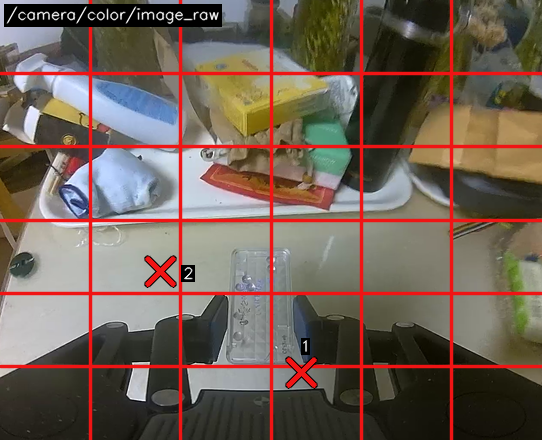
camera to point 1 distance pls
22.4 centimetres.
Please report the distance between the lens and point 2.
26.7 centimetres.
